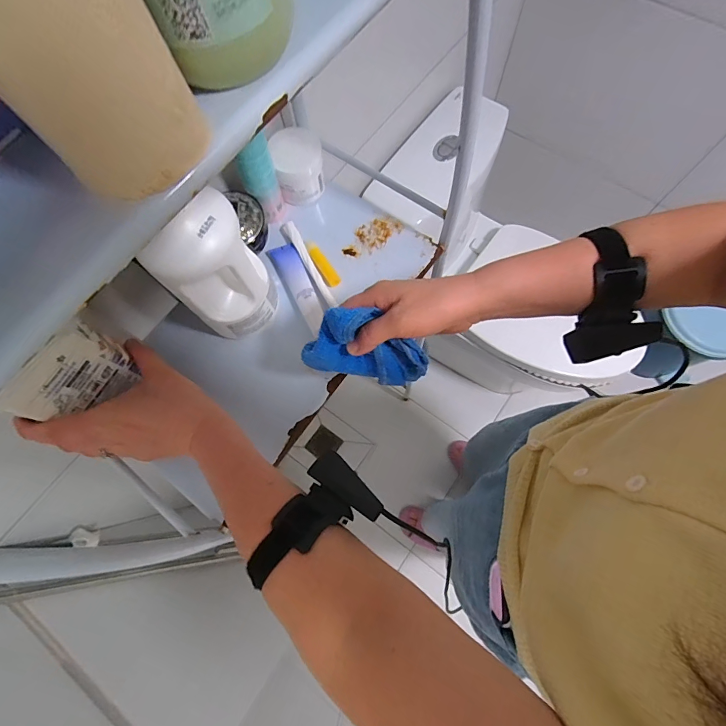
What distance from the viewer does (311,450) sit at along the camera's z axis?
4.376ft

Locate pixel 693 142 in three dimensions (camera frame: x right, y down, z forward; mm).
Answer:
(854, -571, 1013)

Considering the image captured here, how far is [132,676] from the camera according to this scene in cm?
51.1

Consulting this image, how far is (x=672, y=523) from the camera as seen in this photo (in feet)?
0.699

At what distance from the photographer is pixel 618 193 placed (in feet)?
3.996

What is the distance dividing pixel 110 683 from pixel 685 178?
1645 mm

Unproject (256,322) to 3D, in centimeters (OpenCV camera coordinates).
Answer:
(-12.4, -4.7, 45.7)

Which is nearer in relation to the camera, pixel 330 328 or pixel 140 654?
pixel 330 328

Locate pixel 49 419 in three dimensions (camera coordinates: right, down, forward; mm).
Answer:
(-251, 46, 314)

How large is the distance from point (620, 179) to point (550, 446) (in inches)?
46.09

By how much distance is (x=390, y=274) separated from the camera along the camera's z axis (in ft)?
1.656

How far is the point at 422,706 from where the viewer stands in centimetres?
19.8

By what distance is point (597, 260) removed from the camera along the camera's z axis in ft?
1.030

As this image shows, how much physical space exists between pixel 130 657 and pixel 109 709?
63 millimetres

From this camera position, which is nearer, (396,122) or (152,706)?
(152,706)

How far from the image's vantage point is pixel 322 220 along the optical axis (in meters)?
0.600

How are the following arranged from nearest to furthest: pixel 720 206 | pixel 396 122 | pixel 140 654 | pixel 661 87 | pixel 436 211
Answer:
pixel 720 206 < pixel 436 211 < pixel 140 654 < pixel 396 122 < pixel 661 87

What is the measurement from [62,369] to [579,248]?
424 mm

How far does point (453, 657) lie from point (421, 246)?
43.7 centimetres

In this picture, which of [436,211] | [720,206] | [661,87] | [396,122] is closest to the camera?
[720,206]

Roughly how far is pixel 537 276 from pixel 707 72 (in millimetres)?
1010

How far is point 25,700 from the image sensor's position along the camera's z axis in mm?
417

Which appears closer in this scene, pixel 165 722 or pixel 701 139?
pixel 165 722
